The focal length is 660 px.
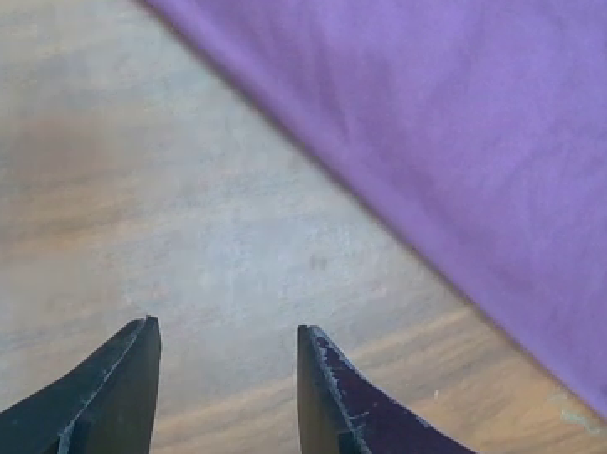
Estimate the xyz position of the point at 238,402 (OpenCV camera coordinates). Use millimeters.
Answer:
(-28, 75, 279)

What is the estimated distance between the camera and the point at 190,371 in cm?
26.8

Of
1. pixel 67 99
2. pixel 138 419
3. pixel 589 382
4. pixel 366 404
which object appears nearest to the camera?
pixel 366 404

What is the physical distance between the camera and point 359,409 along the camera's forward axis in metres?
0.095

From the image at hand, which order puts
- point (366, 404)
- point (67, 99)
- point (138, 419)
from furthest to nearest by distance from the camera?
point (67, 99), point (138, 419), point (366, 404)

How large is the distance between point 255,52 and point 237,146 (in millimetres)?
37

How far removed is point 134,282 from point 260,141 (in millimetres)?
75

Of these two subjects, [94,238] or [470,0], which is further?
[470,0]

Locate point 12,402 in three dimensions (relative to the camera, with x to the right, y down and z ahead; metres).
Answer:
(-0.112, 0.068, 0.243)

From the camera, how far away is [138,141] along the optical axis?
24.3 centimetres

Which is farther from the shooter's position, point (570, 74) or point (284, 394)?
point (570, 74)

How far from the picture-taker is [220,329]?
10.60 inches

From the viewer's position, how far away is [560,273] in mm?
329

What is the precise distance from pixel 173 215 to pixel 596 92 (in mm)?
209

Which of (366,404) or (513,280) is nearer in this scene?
(366,404)

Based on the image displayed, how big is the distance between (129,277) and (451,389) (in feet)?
0.543

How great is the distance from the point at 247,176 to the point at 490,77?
4.71 inches

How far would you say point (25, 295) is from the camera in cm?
23.8

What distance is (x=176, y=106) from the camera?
246 mm

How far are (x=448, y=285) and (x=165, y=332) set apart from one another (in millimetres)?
132

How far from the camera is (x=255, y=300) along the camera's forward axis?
273 millimetres

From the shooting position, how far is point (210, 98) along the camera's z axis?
0.251 m

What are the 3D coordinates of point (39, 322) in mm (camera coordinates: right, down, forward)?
(-100, 36, 242)
